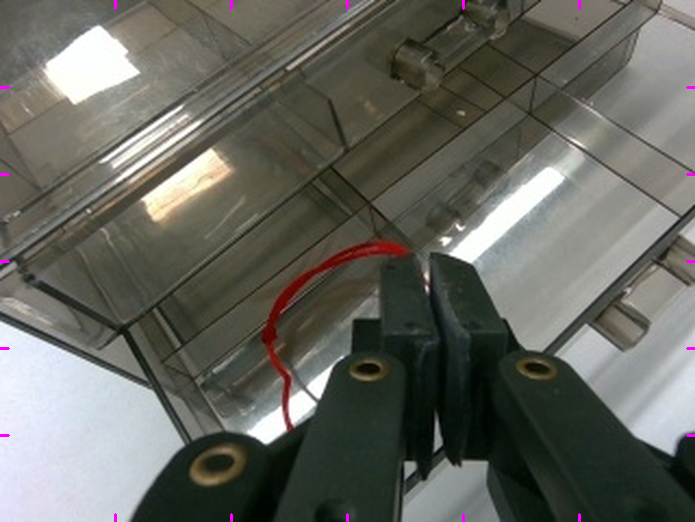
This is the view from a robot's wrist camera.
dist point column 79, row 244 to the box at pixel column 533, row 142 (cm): 17
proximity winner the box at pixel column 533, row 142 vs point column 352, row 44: point column 352, row 44
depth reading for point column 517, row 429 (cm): 6
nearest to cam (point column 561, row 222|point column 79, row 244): point column 79, row 244
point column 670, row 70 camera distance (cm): 21
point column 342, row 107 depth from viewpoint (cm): 12
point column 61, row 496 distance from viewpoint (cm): 18
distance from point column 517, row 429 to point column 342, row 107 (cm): 9
